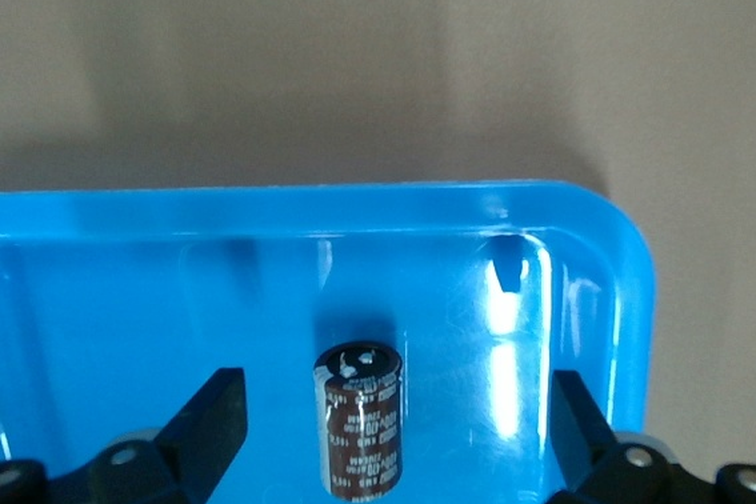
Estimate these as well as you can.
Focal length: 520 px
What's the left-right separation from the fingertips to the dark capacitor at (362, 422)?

Left 1.2cm

